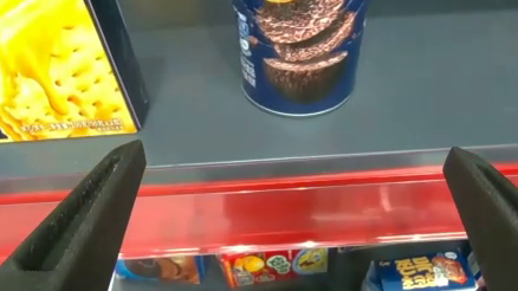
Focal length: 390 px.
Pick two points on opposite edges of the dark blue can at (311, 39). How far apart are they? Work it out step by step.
Actual size ≈ 5.9 cm
Edges: (239, 39), (361, 39)
Size in the image = 361 − 239 = 122 px
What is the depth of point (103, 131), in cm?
20.8
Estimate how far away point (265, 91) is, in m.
0.204
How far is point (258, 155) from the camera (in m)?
0.198
